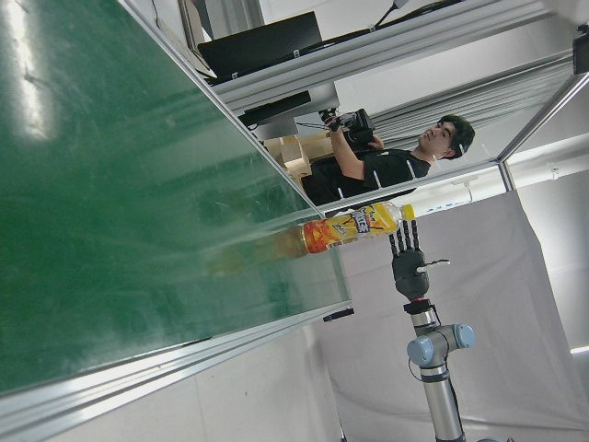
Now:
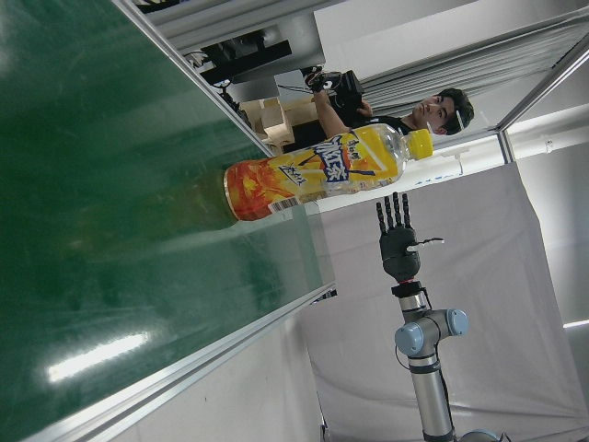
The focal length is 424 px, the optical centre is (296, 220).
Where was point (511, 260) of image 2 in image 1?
[515, 280]
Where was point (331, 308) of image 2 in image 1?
[348, 327]
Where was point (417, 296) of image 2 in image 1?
[427, 313]
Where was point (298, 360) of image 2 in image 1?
[319, 375]
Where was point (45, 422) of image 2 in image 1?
[212, 334]
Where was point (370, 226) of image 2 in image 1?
[382, 251]
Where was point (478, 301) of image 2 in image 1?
[485, 319]
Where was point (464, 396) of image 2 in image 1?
[475, 410]
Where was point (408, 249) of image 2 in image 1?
[417, 270]
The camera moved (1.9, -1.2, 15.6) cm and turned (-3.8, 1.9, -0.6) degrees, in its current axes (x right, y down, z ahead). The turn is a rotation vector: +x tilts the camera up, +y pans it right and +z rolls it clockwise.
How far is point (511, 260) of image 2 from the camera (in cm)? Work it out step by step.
In image 1: (515, 280)
Lens distortion: small
With the camera's turn undone = (515, 280) rotated by (3.8, -1.9, 0.6) degrees = (496, 253)
Parallax in x = 496 - 511 = -15 px
Pixels from centre = 496 - 296 = 200 px
Depth = (focal length * move right - pixels from centre * move ahead) / parallax = (424 * 1.9 - 200 * 15.6) / (-15) = (805.6 - 3120) / (-15) = -2314.4 / (-15) = 154.3 cm
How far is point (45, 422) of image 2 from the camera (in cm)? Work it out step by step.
In image 1: (212, 334)
Lens distortion: small
With the camera's turn undone = (212, 334) rotated by (3.8, -1.9, 0.6) degrees = (198, 304)
Parallax in x = 198 - 45 = 153 px
Pixels from centre = 198 - 296 = -98 px
Depth = (focal length * move right - pixels from centre * move ahead) / parallax = (424 * 1.9 - (-98) * 15.6) / 153 = (805.6 - (-1528.8)) / 153 = 2334.4 / 153 = 15.3 cm
